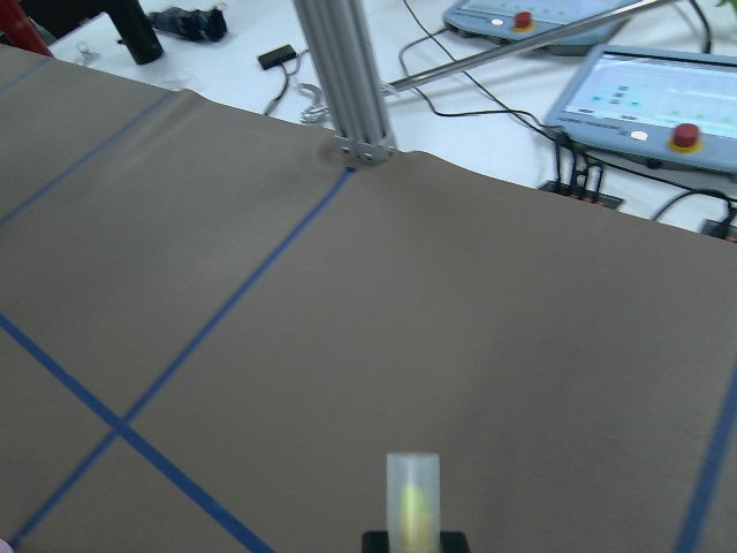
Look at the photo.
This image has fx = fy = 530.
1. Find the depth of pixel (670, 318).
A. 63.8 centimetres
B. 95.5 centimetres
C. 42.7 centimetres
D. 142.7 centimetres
C
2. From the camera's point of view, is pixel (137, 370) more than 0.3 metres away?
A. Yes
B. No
A
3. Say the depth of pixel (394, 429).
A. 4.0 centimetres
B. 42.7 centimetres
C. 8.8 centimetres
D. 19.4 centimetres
B
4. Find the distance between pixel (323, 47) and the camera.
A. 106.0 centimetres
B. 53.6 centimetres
B
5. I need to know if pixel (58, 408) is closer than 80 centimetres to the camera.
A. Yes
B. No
A
